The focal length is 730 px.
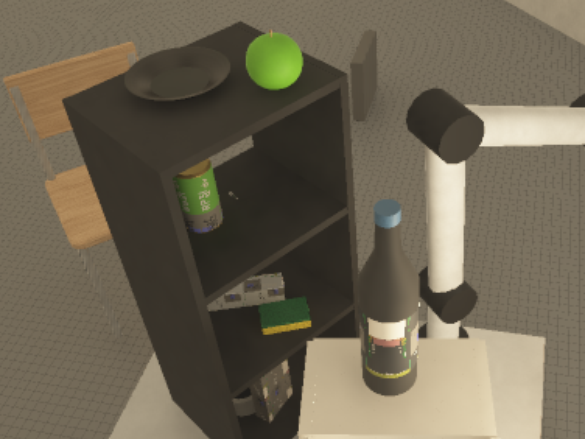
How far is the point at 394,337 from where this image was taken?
888 millimetres

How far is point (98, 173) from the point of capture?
3.829ft

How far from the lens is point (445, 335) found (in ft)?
5.102

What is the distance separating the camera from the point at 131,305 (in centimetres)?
275.8

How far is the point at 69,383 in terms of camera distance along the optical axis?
2506 millimetres

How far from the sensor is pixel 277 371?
1.474 meters

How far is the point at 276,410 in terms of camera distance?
4.999 feet

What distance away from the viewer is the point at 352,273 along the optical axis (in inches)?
53.68

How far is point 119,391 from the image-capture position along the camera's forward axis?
2.457 metres
